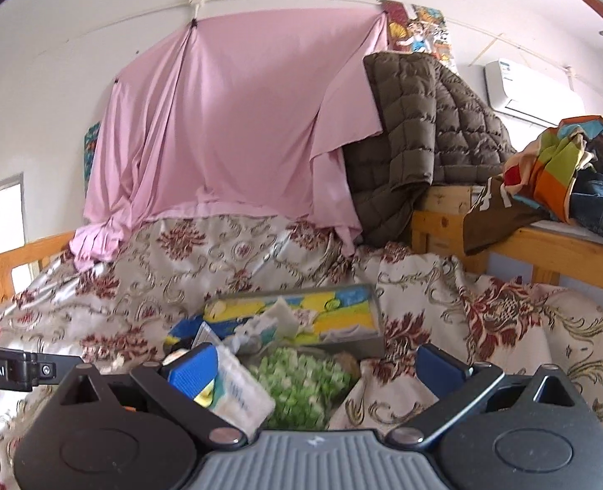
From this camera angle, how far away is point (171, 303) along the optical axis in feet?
2.142

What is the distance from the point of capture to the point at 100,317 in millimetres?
546

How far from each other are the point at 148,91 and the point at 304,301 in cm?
116.0

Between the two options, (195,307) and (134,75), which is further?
(134,75)

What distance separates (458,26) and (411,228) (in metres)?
1.390

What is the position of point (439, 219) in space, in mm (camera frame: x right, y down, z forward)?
(325, -64, 683)

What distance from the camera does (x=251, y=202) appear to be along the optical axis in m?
1.110

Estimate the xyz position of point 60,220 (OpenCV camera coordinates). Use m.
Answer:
(-1.186, -0.149, 1.182)

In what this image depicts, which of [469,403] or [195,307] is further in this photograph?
[195,307]

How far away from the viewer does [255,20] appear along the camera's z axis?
1148 mm

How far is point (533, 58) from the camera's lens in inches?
50.88

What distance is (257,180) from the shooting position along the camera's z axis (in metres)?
1.170

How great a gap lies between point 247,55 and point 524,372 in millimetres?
1398

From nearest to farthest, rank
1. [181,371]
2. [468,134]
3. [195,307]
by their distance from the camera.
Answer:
[181,371] < [195,307] < [468,134]

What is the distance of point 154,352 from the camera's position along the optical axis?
47.7cm

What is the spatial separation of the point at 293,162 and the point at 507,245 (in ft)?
2.876

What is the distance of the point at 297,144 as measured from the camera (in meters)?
1.173

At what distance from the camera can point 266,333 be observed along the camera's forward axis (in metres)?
0.435

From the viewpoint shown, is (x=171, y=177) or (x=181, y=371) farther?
(x=171, y=177)

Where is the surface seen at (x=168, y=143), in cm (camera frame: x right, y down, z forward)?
(-53.9, -41.7, 112.8)

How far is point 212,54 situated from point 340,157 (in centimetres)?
80.3

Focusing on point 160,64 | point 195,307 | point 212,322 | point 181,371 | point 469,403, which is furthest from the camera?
point 160,64

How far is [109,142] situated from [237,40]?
70.8 centimetres
